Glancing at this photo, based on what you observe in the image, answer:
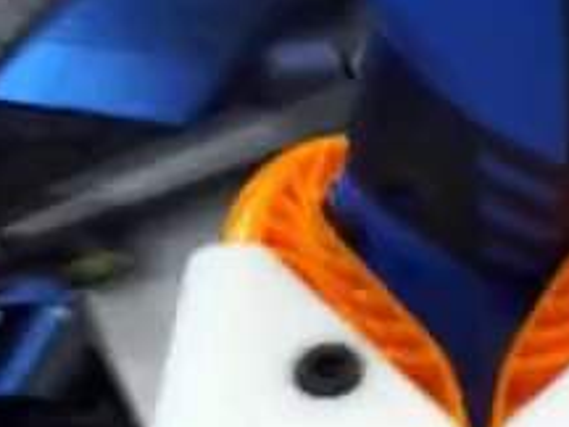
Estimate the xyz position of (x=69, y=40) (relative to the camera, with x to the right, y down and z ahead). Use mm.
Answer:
(-235, -195, 1122)

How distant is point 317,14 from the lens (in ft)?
3.331

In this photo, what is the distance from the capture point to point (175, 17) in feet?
3.524

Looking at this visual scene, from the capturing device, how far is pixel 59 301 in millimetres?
462

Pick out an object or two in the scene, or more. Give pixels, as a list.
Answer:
- screwdriver [478, 54]

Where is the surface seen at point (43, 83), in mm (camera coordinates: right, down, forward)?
(-251, -141, 1080)

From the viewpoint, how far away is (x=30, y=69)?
110.8 cm

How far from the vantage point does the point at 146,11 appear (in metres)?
1.104

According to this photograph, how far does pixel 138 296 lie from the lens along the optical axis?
2.590 ft

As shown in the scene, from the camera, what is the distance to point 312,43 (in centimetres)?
97.5

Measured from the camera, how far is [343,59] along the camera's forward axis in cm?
93.4
